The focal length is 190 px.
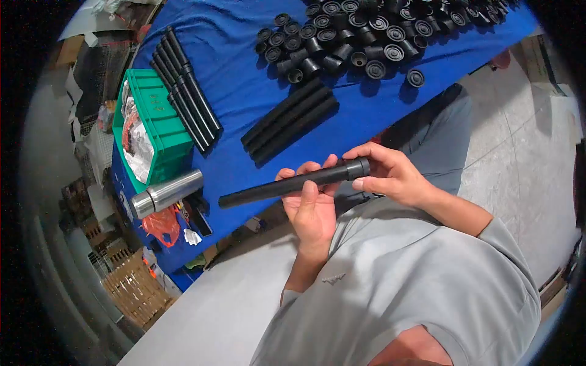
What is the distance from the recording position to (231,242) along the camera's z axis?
1.38m

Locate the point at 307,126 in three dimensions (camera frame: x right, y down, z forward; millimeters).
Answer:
(8, -118, 360)

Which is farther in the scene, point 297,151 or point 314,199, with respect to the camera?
point 297,151

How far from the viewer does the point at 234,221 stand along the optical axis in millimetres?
582

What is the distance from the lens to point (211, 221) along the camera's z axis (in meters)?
0.57

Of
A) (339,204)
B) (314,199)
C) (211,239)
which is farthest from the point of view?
(211,239)

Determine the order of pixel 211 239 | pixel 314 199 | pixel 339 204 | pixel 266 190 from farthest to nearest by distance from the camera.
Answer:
pixel 211 239 → pixel 339 204 → pixel 266 190 → pixel 314 199

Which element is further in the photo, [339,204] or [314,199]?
[339,204]

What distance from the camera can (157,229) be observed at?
53.4 centimetres

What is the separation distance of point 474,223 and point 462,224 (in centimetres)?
3.5

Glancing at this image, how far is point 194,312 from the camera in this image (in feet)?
2.04

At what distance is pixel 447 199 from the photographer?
0.763ft

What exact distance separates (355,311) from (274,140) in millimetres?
348

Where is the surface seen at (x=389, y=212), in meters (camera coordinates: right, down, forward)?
(0.165, 0.051, 0.329)

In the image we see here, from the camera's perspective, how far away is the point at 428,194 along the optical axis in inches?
9.24

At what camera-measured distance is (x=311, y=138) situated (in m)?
0.37

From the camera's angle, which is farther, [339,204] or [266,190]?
[339,204]

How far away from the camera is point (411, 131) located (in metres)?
0.41

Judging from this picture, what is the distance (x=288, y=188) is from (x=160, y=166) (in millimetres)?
384

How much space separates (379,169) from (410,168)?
5.8 cm

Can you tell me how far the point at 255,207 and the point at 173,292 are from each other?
144.8cm

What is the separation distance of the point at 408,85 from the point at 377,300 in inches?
13.95

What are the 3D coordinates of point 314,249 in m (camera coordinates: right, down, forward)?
(0.019, 0.107, 0.302)
